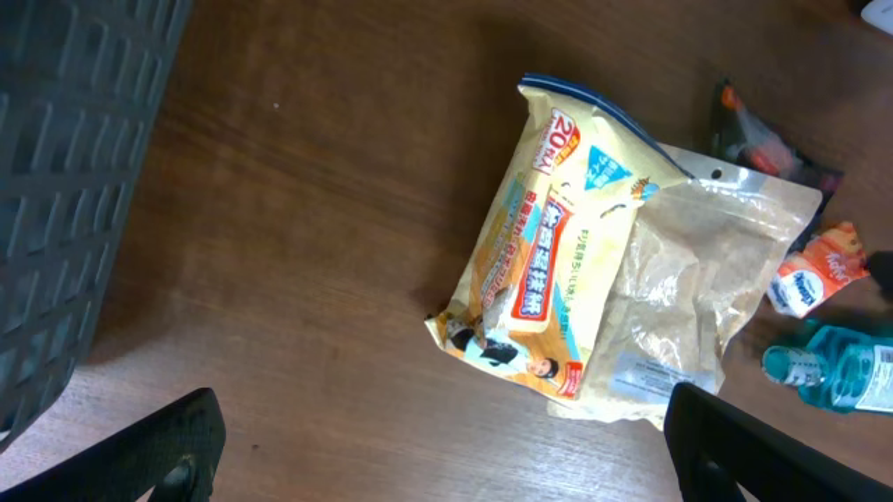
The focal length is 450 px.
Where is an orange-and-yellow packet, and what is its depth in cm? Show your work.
Pixel: (816, 271)
Endpoints: (772, 301), (860, 244)
Apparent span = sqrt((860 - 772)^2 + (301 - 244)^2) = 105 px
Real span: about 8.0 cm
Depth = focal length * real span / apparent span = 450 * 8.0 / 105 = 34.3 cm
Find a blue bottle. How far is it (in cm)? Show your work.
Pixel: (839, 370)
Endpoints: (826, 408), (829, 326)
Apparent span = sqrt((829 - 826)^2 + (408 - 326)^2) = 82 px
Real span: about 6.6 cm
Depth = focal length * real span / apparent span = 450 * 6.6 / 82 = 36.2 cm
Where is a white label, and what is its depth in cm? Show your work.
Pixel: (646, 378)
Endpoints: (658, 404), (667, 367)
Apparent span = sqrt((667 - 658)^2 + (404 - 367)^2) = 38 px
Real span: about 3.0 cm
Depth = focal length * real span / apparent span = 450 * 3.0 / 38 = 35.5 cm
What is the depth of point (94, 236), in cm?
25.7
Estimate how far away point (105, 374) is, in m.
0.32
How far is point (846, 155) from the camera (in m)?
0.39
